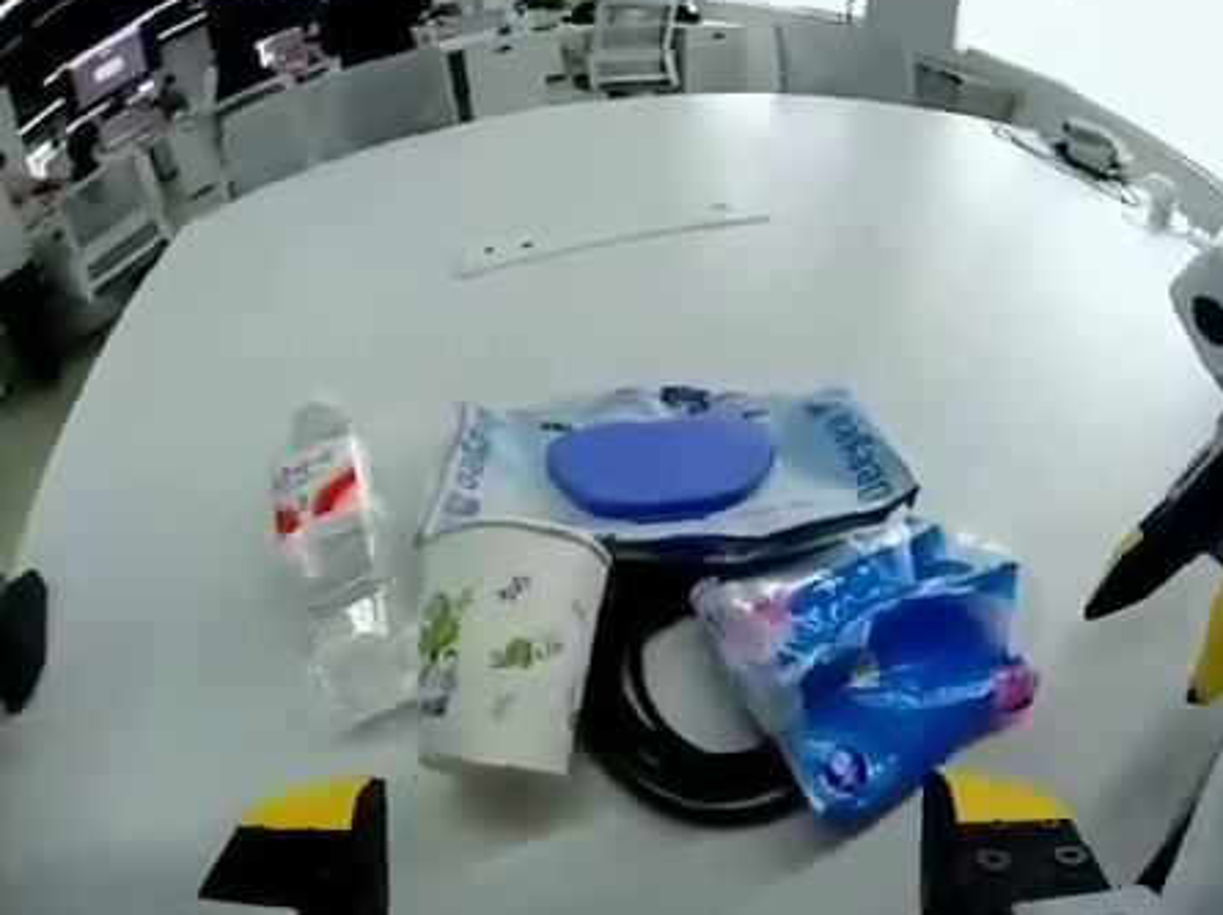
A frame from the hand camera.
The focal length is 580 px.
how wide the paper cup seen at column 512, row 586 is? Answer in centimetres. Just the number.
5.7

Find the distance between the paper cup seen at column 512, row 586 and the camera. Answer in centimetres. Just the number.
18.5

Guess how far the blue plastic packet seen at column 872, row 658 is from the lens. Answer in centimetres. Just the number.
20.9

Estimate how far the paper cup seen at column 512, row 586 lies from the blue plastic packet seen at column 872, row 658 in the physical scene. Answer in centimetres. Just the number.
13.6

